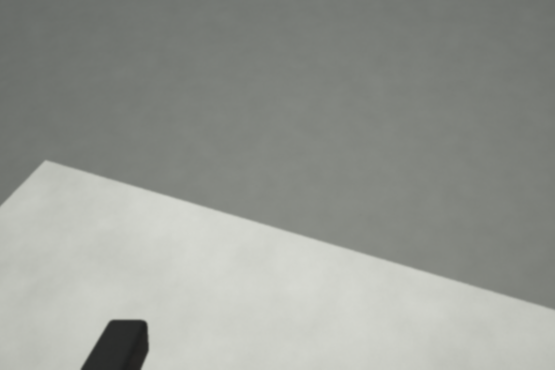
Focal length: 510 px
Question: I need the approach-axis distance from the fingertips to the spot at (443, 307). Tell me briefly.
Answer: Around 0.234 m forward.

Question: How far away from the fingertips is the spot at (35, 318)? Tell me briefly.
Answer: 0.389 m away.

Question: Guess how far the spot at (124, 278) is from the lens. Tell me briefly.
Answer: 0.421 m, roughly.

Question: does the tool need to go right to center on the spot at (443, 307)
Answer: yes

